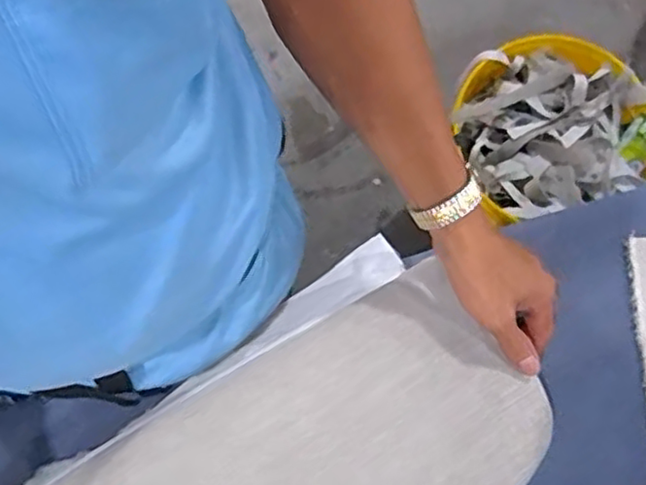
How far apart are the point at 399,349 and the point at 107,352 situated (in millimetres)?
221

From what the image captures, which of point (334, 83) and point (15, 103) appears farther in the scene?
point (334, 83)

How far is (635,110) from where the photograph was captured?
3.543ft

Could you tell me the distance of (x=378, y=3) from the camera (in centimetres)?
41.1

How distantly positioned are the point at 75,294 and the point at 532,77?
0.931 meters

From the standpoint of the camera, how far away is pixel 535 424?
0.508 meters

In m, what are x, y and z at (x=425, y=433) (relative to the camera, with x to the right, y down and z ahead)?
(0.076, 0.142, 0.480)

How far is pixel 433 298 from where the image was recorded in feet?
1.761

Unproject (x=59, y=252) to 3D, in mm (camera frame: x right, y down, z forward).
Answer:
(-114, 6, 302)

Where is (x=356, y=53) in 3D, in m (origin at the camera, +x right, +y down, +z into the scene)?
(0.022, -0.113, 0.426)

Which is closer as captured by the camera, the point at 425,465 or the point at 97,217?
the point at 97,217

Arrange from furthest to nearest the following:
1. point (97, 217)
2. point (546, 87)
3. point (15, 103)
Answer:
point (546, 87) > point (97, 217) > point (15, 103)

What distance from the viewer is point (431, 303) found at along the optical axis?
53.5cm

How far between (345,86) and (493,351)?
23.5 cm

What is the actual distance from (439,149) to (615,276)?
249mm

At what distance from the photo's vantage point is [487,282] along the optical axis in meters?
0.485

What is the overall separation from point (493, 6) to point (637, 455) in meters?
1.347

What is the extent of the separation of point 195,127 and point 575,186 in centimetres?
81.8

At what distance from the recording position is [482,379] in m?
0.513

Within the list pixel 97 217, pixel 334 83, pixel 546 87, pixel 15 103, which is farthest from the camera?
pixel 546 87

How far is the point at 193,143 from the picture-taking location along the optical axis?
0.334 m

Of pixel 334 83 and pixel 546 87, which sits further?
pixel 546 87

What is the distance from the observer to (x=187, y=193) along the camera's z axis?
1.132ft
